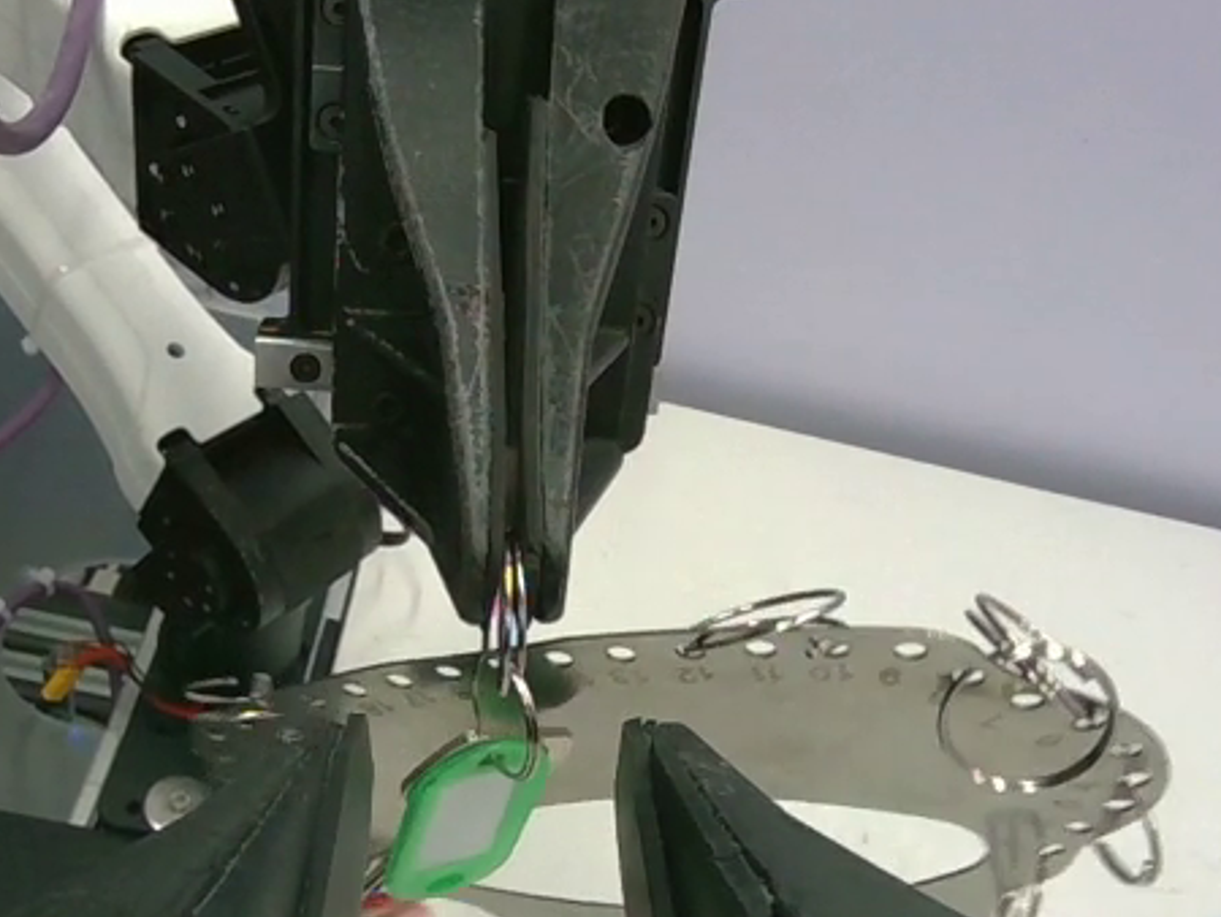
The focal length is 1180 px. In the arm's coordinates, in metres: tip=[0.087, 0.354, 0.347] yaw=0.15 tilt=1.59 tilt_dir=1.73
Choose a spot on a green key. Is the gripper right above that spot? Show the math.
Green key: pixel (470, 796)
Going straight down, the gripper lands at: (454, 860)
Gap right in the picture ≈ 0.001 m
Gap up in the picture ≈ 0.006 m
Picture right, in the arm's axes = (cos(yaw), sin(yaw)) = (cos(0.15), sin(0.15)) = (0.989, 0.149)
Picture up, in the arm's axes = (-sin(yaw), cos(yaw)) = (-0.149, 0.989)
Move = gap right × picture right + gap up × picture up = 0.001 × (0.989, 0.149) + 0.006 × (-0.149, 0.989) = (0.000, 0.006) m
Goal = tip + move = (0.087, 0.354) + (0.000, 0.006) = (0.087, 0.360) m
Length of the move = √(0.000² + 0.006²) = 0.006 m
Lined up (within 0.02 m)? 0.006 < 0.02, so yes
